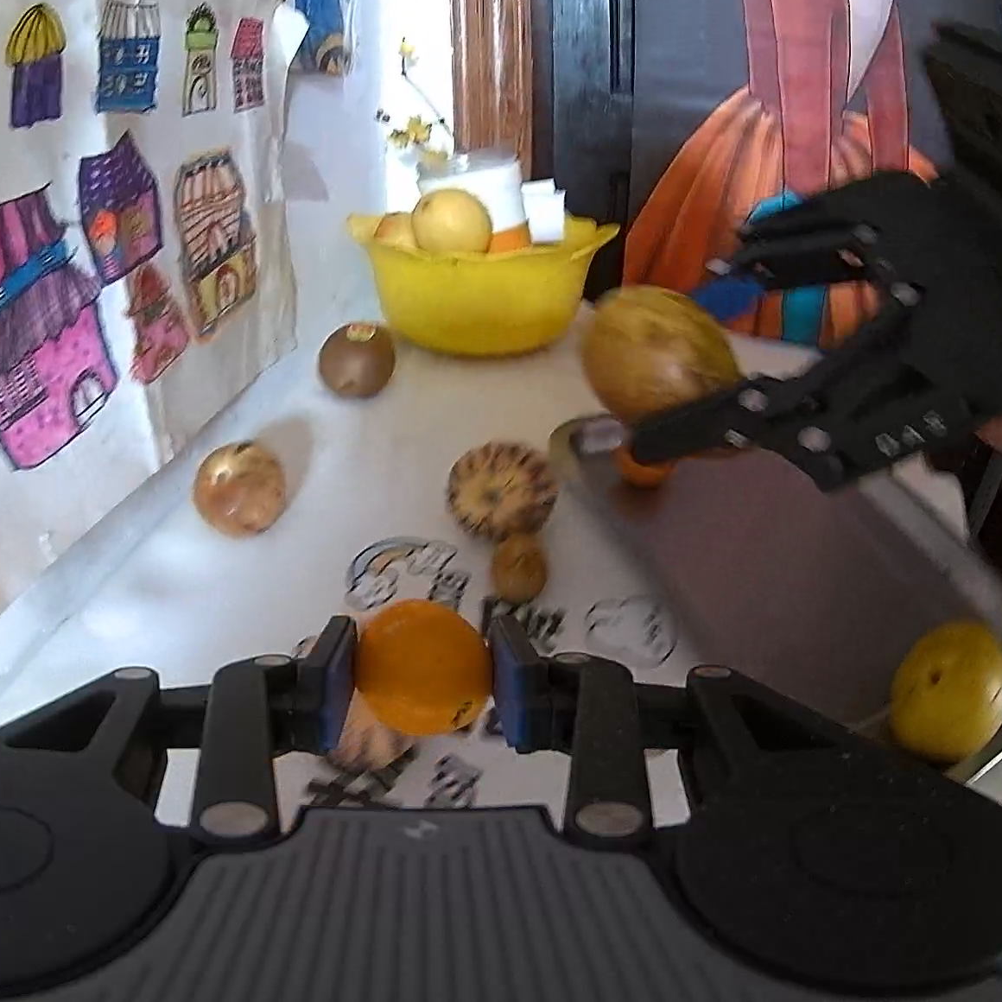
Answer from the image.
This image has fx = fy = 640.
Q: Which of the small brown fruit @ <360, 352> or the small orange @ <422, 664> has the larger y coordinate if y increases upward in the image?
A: the small brown fruit
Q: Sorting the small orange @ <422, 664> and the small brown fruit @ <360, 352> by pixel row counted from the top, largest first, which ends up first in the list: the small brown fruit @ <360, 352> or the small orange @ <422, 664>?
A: the small orange
